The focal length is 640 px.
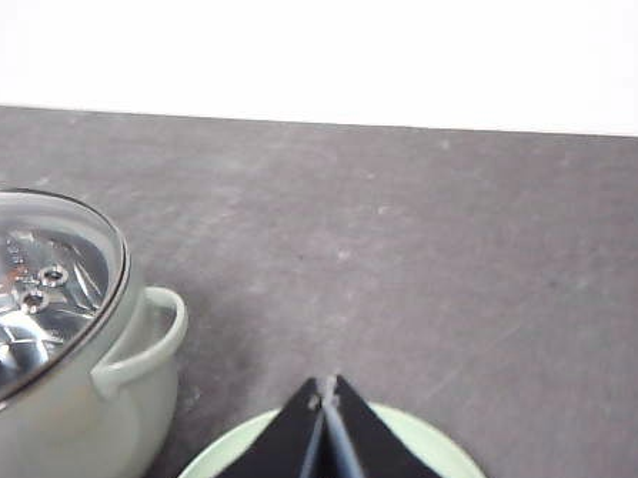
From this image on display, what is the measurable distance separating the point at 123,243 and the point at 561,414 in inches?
12.20

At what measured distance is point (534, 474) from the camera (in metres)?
0.396

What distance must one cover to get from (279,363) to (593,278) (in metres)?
0.272

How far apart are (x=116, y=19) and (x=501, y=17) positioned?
19.31 inches

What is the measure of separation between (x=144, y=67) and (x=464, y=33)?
43.1 cm

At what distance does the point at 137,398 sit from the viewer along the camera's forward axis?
1.220 ft

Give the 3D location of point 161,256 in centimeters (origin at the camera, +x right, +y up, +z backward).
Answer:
(-15.4, -1.7, -63.5)

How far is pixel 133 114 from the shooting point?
937 mm

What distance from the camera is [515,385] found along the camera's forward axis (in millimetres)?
454

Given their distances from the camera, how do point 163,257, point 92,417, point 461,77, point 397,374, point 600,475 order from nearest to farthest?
point 92,417 → point 600,475 → point 397,374 → point 163,257 → point 461,77

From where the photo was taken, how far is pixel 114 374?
1.122 feet

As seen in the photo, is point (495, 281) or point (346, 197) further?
point (346, 197)

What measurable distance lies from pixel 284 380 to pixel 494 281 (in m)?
0.202

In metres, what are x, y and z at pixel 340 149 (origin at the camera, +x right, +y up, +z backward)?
(0.026, 0.109, -0.784)

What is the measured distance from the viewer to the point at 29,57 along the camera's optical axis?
0.946 meters

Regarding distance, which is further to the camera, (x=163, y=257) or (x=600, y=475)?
(x=163, y=257)

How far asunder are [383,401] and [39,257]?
0.264 meters

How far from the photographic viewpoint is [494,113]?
77.0 cm

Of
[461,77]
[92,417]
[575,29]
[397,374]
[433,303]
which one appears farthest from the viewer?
[461,77]

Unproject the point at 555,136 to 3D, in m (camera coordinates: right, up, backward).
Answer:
(0.275, 0.119, -0.752)

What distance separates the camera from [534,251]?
0.577m

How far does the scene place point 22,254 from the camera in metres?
0.458

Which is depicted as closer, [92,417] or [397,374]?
[92,417]
